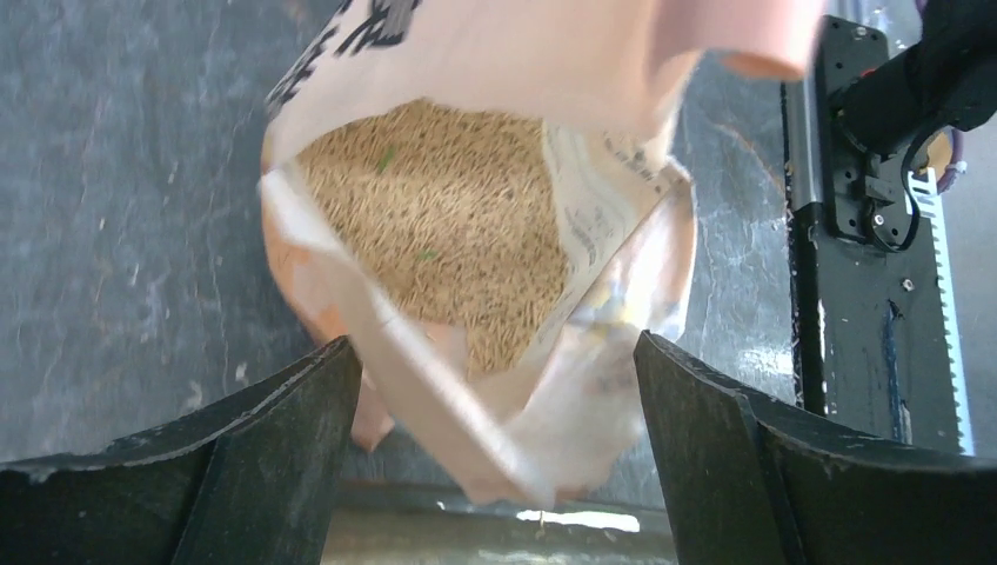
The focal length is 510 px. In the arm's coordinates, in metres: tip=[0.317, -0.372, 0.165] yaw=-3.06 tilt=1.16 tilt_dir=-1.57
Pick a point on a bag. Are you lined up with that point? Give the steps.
Bag: pixel (510, 424)
Spot straight below the gripper: (452, 386)
Error right in the picture ≈ 0.000 m
Error up in the picture ≈ -0.021 m
Picture right, in the arm's axes = (cos(yaw), sin(yaw)) = (cos(-3.06), sin(-3.06)) = (-0.997, -0.082)
Picture up, in the arm's axes = (-sin(yaw), cos(yaw)) = (0.082, -0.997)
Move = error right · picture right + error up · picture up = 0.000 · (-0.997, -0.082) + (-0.021) · (0.082, -0.997) = (-0.002, 0.021) m
New position = tip + move = (0.317, -0.372) + (-0.002, 0.021) = (0.315, -0.351) m
Length of the move = √((-0.002)² + 0.021²) = 0.021 m
Lined up (within 0.02 m)? 0.021 ≥ 0.02, so no
